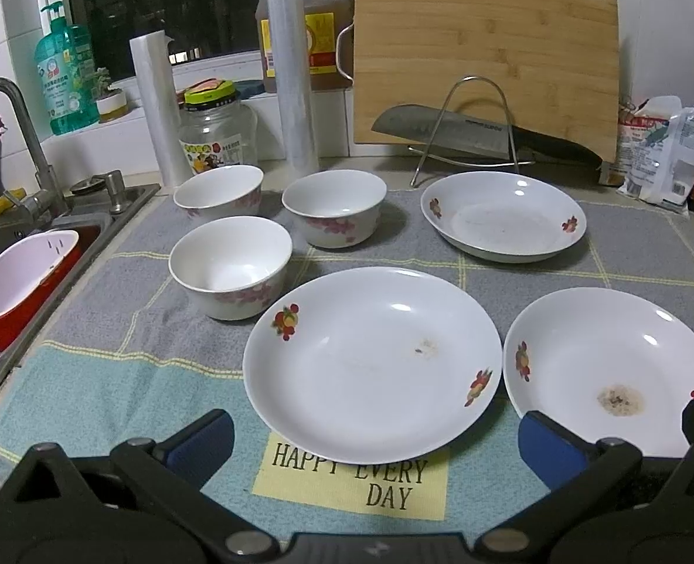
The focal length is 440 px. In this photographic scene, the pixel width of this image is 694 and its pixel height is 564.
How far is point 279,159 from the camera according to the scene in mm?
675

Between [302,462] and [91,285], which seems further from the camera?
[91,285]

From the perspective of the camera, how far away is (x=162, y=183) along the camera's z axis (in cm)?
66.0

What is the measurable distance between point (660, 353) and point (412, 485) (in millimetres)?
224

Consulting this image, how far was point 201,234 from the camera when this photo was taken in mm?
398

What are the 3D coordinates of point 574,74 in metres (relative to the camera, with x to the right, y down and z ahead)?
(0.285, -0.272, 0.463)

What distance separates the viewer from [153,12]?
0.663 metres

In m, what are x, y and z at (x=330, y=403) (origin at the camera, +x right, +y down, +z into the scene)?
(-0.012, 0.084, 0.296)

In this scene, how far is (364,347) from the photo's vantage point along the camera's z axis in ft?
1.095

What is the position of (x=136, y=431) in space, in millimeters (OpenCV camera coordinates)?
(-161, 109, 290)

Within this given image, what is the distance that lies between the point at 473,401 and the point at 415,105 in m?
0.383

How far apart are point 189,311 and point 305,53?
1.163 ft

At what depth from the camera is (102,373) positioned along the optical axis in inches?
13.36

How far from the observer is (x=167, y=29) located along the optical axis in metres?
0.680

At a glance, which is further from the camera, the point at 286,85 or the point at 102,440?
the point at 286,85

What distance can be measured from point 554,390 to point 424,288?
13.0 centimetres

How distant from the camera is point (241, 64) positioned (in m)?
0.692

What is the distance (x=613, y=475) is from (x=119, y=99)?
0.864 metres

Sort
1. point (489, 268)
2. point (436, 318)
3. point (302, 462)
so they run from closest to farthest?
1. point (302, 462)
2. point (436, 318)
3. point (489, 268)

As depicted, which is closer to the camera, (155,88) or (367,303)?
(367,303)

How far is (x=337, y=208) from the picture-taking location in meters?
0.490

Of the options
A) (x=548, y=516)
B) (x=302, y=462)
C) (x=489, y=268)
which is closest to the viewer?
(x=548, y=516)

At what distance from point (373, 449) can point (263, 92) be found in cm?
57.2
